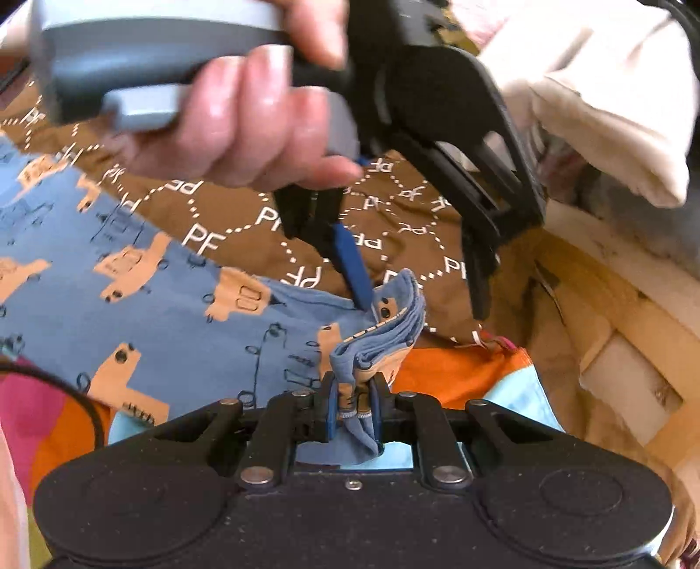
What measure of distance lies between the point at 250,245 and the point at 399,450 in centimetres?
21.3

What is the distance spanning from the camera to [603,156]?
9.22 inches

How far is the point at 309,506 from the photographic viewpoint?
1.88 inches

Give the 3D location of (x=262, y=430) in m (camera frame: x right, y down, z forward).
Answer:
(-0.022, 0.031, 0.073)

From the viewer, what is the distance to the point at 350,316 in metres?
0.25

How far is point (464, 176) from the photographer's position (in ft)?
0.41

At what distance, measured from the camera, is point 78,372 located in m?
0.12

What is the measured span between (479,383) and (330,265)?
16.0 centimetres

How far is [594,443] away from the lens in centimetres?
14.5

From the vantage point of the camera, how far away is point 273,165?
0.312 ft

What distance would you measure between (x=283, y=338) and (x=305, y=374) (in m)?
0.04

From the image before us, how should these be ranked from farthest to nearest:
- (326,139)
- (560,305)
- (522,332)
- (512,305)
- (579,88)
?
1. (560,305)
2. (512,305)
3. (522,332)
4. (579,88)
5. (326,139)

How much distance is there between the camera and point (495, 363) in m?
0.22

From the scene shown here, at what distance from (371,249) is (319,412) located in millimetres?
216

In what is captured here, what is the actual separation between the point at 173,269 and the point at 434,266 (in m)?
0.22

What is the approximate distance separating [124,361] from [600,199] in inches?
22.52

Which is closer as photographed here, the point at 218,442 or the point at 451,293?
the point at 218,442

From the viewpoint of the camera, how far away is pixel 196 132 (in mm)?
69

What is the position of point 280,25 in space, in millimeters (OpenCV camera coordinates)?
(-24, -88, 74)

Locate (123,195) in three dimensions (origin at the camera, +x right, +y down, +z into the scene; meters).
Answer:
(-0.226, -0.105, 0.250)

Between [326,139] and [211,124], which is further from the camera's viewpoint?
[326,139]

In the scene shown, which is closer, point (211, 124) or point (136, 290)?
point (211, 124)

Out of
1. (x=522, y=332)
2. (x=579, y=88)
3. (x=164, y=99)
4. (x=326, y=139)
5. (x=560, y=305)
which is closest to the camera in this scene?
(x=164, y=99)
